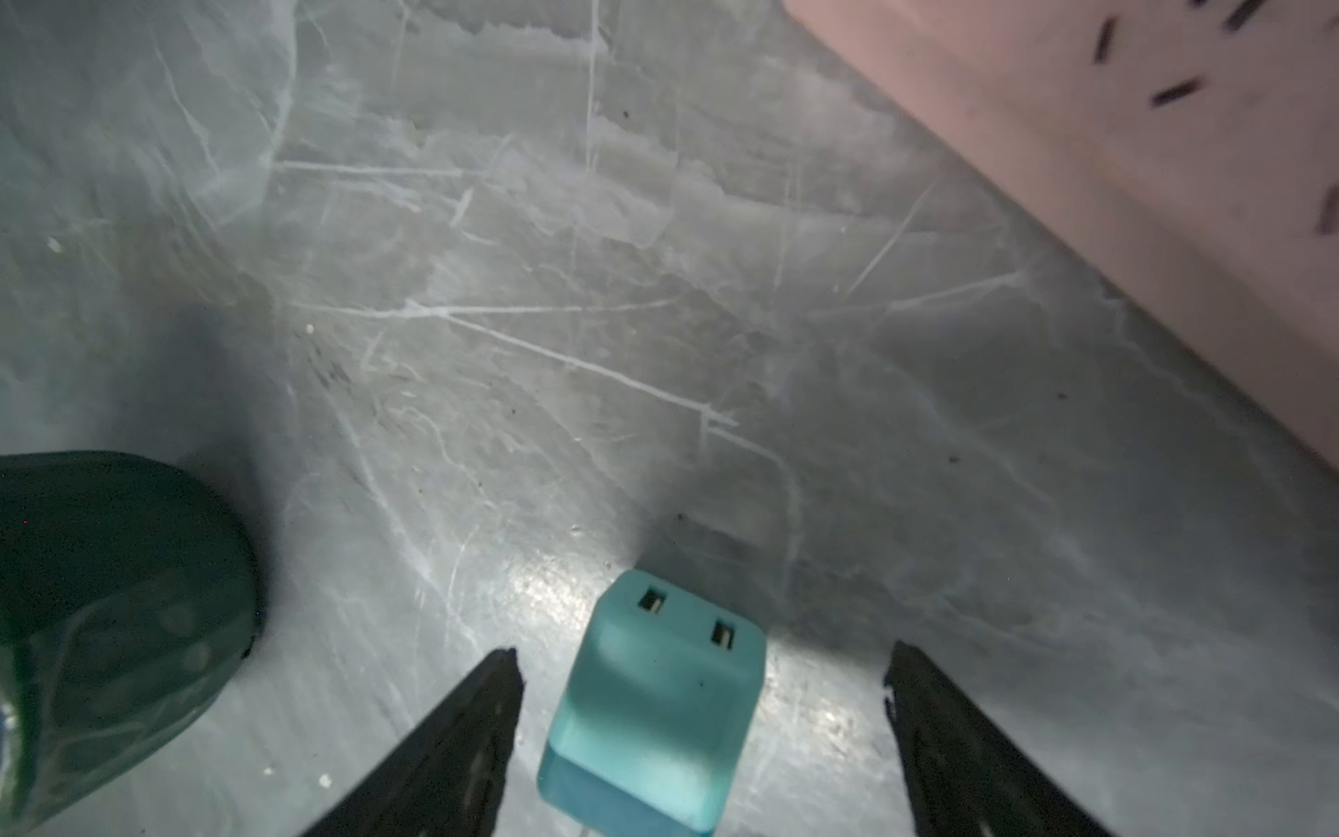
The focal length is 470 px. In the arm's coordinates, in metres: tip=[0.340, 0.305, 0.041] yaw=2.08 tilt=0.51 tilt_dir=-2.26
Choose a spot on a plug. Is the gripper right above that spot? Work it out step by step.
Plug: pixel (657, 716)
Spot straight below the gripper: (693, 674)
Error right in the picture ~ -0.007 m
Error up in the picture ~ -0.006 m
Picture right, in the arm's axes = (cos(yaw), sin(yaw)) = (cos(2.08), sin(2.08)) = (-0.487, 0.873)
Picture up, in the arm's axes = (-sin(yaw), cos(yaw)) = (-0.873, -0.487)
Move = error right * picture right + error up * picture up = -0.007 * (-0.487, 0.873) + (-0.006) * (-0.873, -0.487) = (0.009, -0.003) m
Goal = tip + move = (0.340, 0.305) + (0.009, -0.003) = (0.349, 0.302) m
Length of the move = sqrt(0.009**2 + (-0.003)**2) = 0.009 m
Lined up (within 0.02 m)? 0.009 < 0.02, so yes
